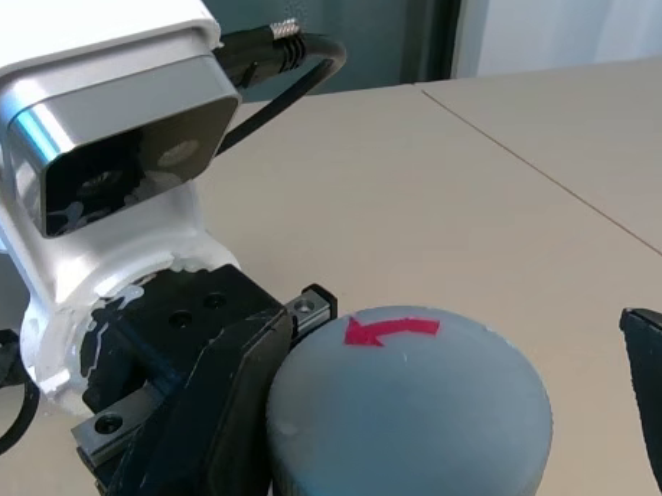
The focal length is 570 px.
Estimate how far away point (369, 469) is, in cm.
8.6
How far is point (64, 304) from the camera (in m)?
0.132
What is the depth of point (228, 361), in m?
0.094
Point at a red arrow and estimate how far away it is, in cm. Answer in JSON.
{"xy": [359, 333], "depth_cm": 11.0}
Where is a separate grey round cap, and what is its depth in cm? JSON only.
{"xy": [411, 413], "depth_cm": 9.4}
